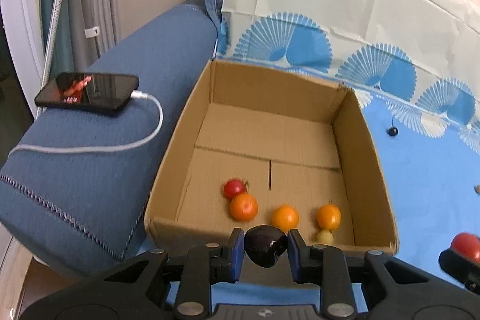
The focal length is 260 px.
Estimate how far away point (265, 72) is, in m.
0.453
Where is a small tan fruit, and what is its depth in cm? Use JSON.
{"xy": [479, 188], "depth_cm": 52.3}
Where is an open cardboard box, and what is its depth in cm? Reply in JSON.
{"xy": [367, 156], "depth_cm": 37.1}
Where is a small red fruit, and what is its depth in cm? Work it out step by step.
Location: (234, 187)
Edge pixels: (222, 194), (243, 182)
Span in pixels = √((243 − 222)² + (194 − 182)²) = 24 px
Physical span ≈ 3.5 cm
Distance = focal length × physical span / span in pixels = 260 × 3.5 / 24 = 37.9 cm
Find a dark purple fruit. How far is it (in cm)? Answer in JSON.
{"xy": [266, 246], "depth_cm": 13.6}
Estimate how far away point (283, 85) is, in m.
0.471
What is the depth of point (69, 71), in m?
0.581
